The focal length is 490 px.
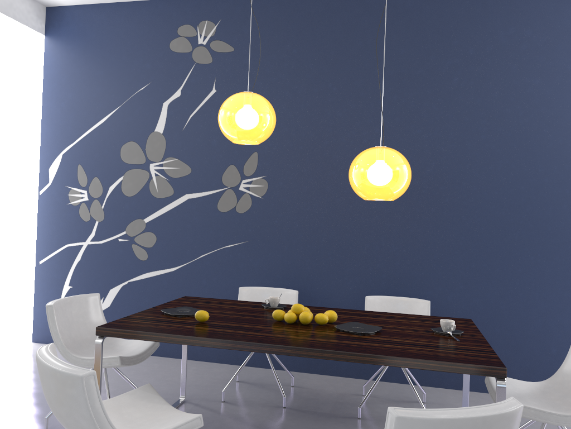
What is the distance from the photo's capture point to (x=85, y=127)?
16.6 feet

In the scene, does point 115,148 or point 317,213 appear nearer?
point 317,213

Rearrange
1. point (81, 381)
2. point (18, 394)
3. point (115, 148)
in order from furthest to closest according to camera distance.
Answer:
point (115, 148) > point (18, 394) > point (81, 381)

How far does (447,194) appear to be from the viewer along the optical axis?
167 inches

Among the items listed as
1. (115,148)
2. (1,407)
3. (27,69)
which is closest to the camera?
(1,407)

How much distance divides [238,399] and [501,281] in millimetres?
2348

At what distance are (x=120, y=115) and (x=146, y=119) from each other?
293mm

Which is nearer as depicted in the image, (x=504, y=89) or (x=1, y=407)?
(x=1, y=407)

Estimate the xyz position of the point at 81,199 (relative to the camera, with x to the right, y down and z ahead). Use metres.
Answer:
(-2.08, -0.15, 5.04)

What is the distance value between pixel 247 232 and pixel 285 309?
4.68ft

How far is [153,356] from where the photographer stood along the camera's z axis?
484 centimetres

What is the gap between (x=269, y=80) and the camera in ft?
15.1

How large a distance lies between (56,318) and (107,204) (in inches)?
79.8

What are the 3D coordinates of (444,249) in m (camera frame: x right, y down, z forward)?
(1.36, 0.30, 4.24)

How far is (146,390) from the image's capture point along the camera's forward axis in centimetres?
250

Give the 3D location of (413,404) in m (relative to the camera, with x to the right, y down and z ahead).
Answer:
(0.99, 1.47, 3.83)

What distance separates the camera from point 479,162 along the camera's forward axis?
418 cm

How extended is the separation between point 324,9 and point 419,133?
142cm

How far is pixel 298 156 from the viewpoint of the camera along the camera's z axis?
4.54 m

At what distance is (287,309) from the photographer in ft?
11.0

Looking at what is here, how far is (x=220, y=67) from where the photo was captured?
4722mm

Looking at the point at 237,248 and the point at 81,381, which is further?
the point at 237,248

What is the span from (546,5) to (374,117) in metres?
1.64
